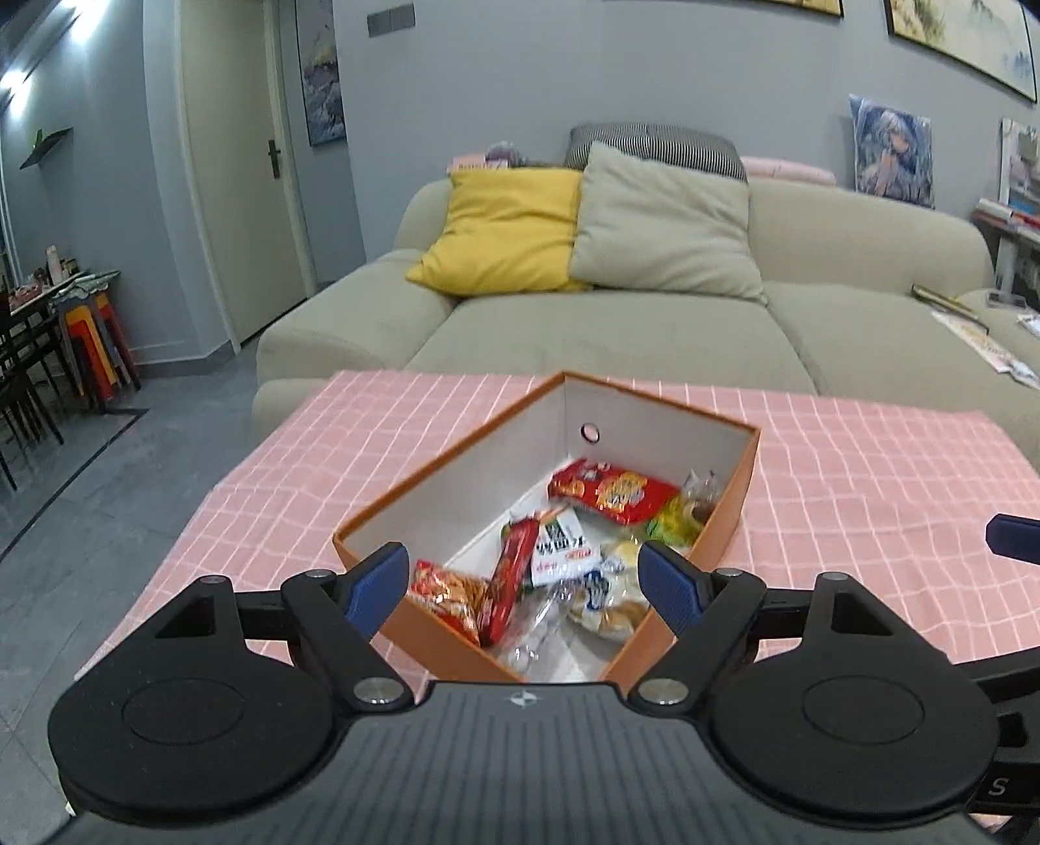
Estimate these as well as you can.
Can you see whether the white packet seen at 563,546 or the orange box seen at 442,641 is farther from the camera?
The farther one is the white packet.
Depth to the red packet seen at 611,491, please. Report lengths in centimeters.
Somewhere near 45.8 cm.
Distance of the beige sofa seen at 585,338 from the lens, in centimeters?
Looks like 83.0 cm.
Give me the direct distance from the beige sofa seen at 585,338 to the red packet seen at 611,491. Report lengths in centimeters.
Estimated: 43.3 cm.
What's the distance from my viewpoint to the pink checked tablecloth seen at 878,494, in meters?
That's 0.446 m.
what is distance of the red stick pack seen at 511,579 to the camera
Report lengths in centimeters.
37.0 cm from the camera.
